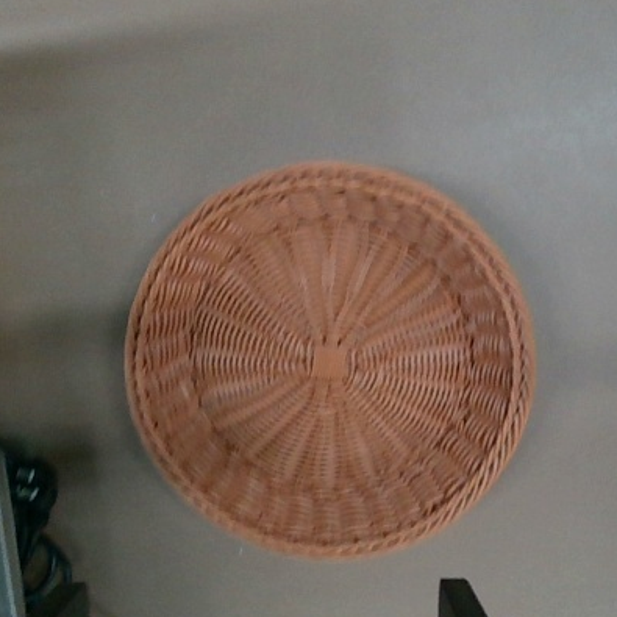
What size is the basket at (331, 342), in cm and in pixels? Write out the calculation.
Physical span: about 29.1 cm
Edge pixels: (125, 360), (533, 360)
Apparent span = 533 - 125 = 408 px
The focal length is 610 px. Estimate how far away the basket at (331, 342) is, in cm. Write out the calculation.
Depth = focal length * physical span / apparent span = 610 * 29.1 / 408 = 43.5 cm
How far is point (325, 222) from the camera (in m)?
0.448
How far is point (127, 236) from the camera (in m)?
0.467
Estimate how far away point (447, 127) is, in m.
0.447
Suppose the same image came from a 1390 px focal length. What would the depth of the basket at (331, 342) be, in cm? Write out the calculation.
Depth = focal length * physical span / apparent span = 1390 * 29.1 / 408 = 99.1 cm
